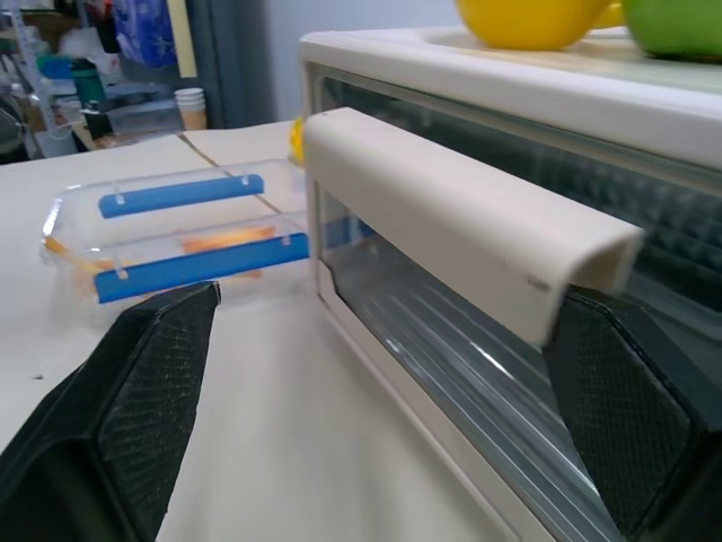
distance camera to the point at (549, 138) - 13 cm
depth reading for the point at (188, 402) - 8 cm
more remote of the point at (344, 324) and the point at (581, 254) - the point at (344, 324)
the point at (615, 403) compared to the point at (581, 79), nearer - the point at (615, 403)
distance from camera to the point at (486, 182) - 12 cm
